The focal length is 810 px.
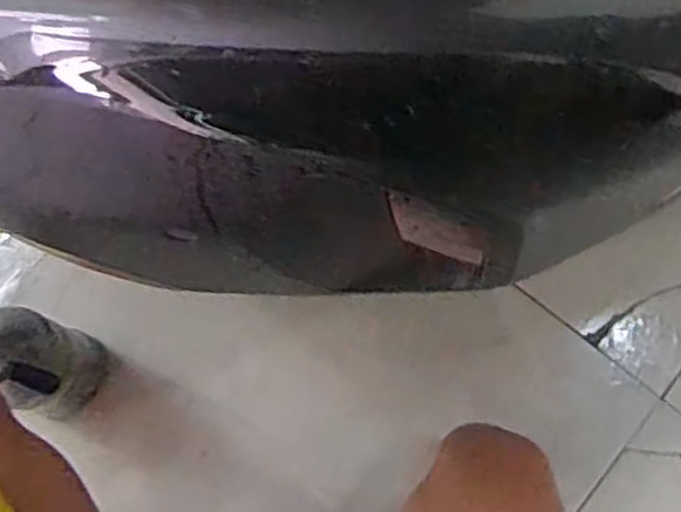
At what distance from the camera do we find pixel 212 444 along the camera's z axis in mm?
855

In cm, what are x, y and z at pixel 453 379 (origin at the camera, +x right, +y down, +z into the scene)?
(11.5, 12.6, 85.5)

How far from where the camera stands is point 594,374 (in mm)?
864

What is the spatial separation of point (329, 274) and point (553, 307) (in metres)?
0.462

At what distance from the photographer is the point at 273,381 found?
0.866 m

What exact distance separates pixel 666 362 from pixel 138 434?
1.818 ft

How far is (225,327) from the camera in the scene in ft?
2.868

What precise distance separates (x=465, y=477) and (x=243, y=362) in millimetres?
256

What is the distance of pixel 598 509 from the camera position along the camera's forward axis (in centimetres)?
82.7

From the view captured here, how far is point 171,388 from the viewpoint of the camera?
871 mm

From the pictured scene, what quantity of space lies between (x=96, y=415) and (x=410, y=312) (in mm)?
349

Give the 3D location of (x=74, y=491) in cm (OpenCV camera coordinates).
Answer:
(-18.9, 16.6, 58.6)

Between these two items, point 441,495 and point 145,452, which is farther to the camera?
point 145,452

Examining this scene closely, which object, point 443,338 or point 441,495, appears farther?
point 443,338

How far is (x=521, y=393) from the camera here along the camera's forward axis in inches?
33.69

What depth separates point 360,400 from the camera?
864mm

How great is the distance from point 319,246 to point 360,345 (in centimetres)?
40.2

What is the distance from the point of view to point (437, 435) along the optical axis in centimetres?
84.5

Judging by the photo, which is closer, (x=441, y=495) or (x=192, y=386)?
(x=441, y=495)

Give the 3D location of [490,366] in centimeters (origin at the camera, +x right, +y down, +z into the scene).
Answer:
(15.4, 11.3, 85.8)

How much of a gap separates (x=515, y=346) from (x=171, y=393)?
364mm
